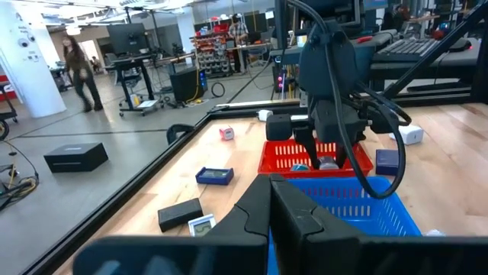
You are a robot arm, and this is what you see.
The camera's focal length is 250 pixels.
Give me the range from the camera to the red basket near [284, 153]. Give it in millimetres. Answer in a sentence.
In this image, the depth of the red basket near [284, 153] is roughly 442 millimetres.
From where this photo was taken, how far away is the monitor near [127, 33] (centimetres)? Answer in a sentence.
The monitor near [127, 33] lies at roughly 347.4 centimetres from the camera.
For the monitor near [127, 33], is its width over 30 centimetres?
yes
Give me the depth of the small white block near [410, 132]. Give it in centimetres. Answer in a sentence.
The z-distance from the camera to the small white block near [410, 132] is 46.6 centimetres.
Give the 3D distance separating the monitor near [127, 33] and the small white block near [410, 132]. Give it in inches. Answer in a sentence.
In the real scene, the monitor near [127, 33] and the small white block near [410, 132] are separated by 153.7 inches, point to point.
